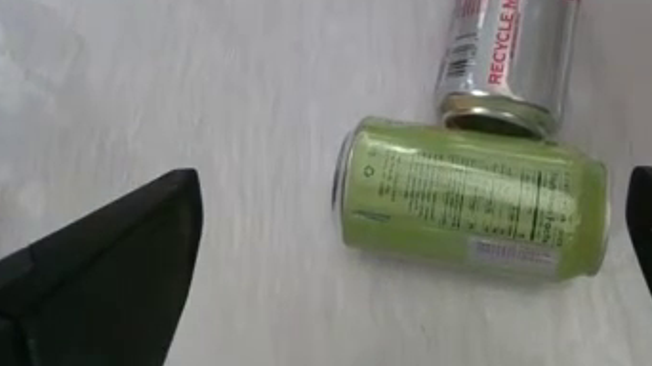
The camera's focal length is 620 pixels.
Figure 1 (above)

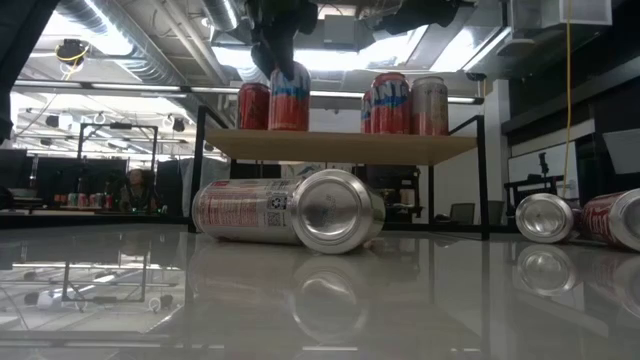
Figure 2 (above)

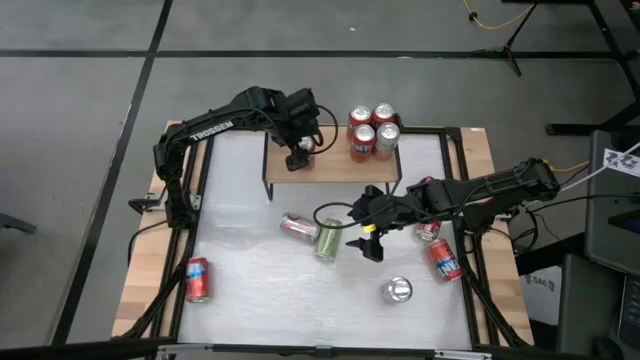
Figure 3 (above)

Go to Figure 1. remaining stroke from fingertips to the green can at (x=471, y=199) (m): 0.143
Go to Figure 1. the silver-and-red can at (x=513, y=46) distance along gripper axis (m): 0.190
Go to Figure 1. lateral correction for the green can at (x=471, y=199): right
